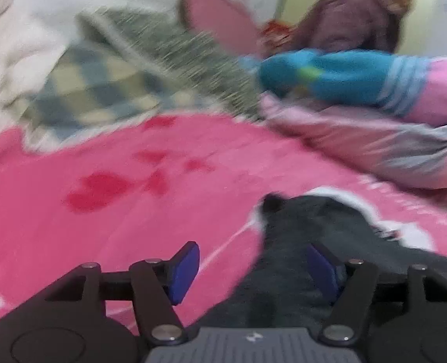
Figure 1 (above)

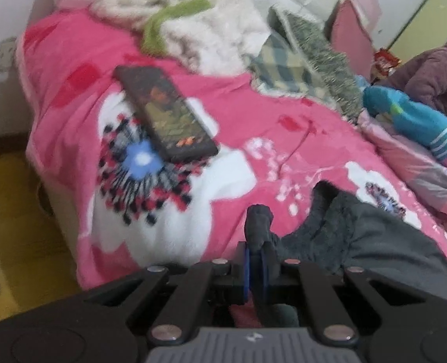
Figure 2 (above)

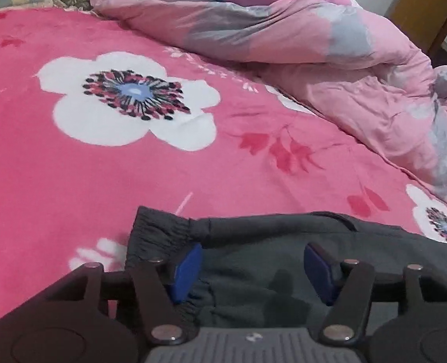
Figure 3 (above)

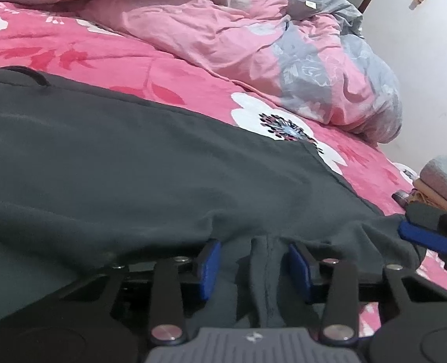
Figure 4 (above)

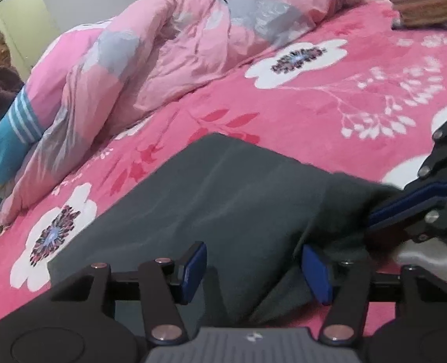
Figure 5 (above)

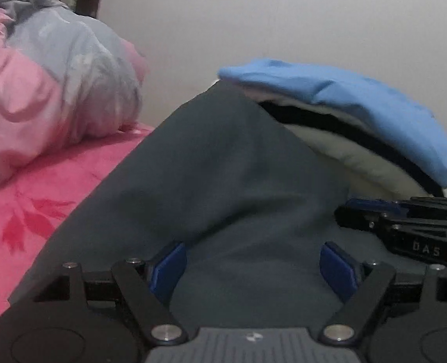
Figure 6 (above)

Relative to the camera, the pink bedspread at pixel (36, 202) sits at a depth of 14.4 inches.
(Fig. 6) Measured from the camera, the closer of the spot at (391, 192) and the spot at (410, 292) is the spot at (410, 292).
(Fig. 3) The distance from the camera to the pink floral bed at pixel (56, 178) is 7.3 inches.
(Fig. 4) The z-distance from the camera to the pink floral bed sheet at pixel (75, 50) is 13.8 inches.
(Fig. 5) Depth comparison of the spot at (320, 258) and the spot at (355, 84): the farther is the spot at (355, 84).
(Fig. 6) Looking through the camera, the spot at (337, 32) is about 44.5 inches away.
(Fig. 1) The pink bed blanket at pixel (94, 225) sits 8.1 inches from the camera.
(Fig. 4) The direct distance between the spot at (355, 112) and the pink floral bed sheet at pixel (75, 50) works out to 27.4 inches.
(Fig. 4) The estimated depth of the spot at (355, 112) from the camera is 28.7 inches.
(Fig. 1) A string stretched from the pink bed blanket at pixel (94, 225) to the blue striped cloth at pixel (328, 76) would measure 22.1 inches.
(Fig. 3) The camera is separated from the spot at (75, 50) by 14.1 inches.
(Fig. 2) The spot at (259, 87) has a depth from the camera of 23.5 inches.
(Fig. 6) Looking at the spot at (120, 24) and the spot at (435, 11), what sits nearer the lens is the spot at (435, 11).
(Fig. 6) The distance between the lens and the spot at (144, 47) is 64.0 inches.
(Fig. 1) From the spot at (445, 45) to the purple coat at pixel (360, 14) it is 73.2 inches.
